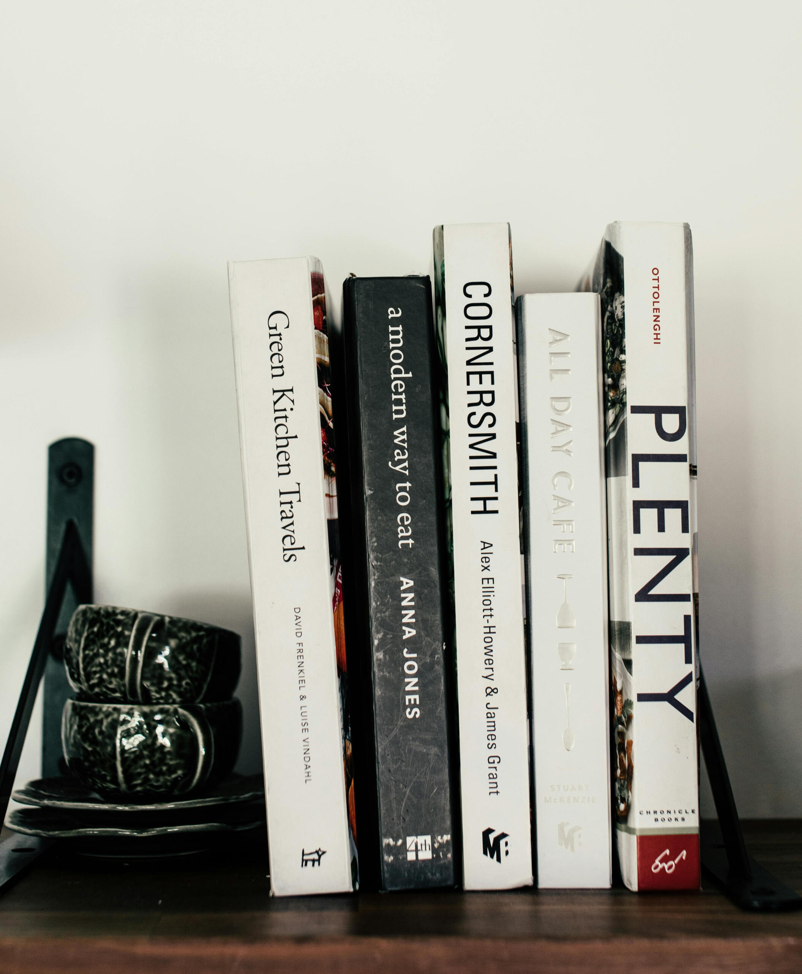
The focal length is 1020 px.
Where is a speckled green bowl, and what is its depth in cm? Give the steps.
Location: (151, 745)
Opposite edges: (63, 747), (238, 745)
Apparent size = √((238 − 63)² + (747 − 745)²) = 175 px
Actual size ≈ 7.7 cm
Depth = focal length × actual size / apparent size = 1020 × 7.7 / 175 = 44.9 cm
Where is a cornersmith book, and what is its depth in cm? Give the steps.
Location: (483, 549)
Opposite edges: (473, 228), (497, 885)
Apparent size = √((497 − 473)² + (885 − 228)²) = 657 px
Actual size ≈ 27.1 cm
Depth = focal length × actual size / apparent size = 1020 × 27.1 / 657 = 42.1 cm
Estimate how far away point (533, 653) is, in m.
0.423
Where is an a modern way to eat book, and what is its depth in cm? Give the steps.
Location: (398, 583)
Opposite edges: (384, 282), (408, 885)
Apparent size = √((408 − 384)² + (885 − 282)²) = 603 px
Actual size ≈ 24.9 cm
Depth = focal length × actual size / apparent size = 1020 × 24.9 / 603 = 42.1 cm
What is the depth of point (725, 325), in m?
0.553
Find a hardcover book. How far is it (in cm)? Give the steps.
Location: (653, 549)
Opposite edges: (643, 223), (658, 885)
Apparent size = √((658 − 643)² + (885 − 223)²) = 662 px
Actual size ≈ 27.1 cm
Depth = focal length × actual size / apparent size = 1020 × 27.1 / 662 = 41.8 cm
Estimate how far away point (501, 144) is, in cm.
55.7
